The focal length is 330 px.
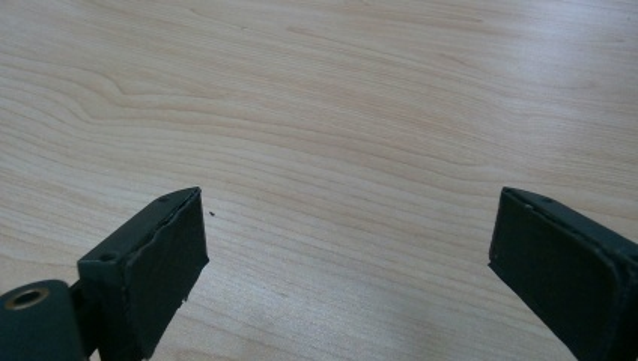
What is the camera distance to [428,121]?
18.9 centimetres

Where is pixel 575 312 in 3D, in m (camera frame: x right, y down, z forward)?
(0.053, 0.027, 0.066)

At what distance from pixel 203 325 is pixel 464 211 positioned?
0.122 m

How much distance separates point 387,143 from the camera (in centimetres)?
17.9

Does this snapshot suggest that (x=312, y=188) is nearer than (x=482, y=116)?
Yes

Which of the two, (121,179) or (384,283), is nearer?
(384,283)

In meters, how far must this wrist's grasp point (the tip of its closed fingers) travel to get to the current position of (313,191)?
0.049

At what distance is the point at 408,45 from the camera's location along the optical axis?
235mm

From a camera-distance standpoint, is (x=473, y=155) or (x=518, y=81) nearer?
(x=473, y=155)

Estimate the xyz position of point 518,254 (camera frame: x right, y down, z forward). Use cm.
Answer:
(5.1, 1.9, 8.3)

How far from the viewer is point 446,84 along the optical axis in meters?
0.208

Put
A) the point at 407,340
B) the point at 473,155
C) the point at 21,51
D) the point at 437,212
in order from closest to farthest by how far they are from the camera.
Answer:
the point at 407,340
the point at 437,212
the point at 473,155
the point at 21,51

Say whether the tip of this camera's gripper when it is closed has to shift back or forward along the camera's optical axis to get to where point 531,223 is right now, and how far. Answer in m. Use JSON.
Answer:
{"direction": "back", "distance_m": 0.035}

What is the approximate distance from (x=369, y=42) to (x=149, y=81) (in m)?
0.155

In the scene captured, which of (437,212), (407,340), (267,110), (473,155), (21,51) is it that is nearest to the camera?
(407,340)

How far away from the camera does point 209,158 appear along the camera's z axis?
0.174 m

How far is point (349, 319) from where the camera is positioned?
0.408ft

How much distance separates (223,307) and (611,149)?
21.0cm

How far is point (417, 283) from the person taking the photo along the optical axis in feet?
0.435

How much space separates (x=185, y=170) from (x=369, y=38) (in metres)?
0.163

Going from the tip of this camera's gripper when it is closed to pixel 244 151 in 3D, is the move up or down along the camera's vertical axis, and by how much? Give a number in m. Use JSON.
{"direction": "up", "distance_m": 0.022}

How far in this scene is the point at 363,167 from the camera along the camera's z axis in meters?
0.169

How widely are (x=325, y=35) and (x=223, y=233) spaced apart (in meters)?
0.172

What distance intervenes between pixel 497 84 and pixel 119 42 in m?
0.270

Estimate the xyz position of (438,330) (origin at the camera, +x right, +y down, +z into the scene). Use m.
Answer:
(0.045, 0.056, 0.122)

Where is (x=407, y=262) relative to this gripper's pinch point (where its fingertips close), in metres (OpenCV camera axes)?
(0.029, 0.028, 0.025)

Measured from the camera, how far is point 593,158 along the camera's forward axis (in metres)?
0.170
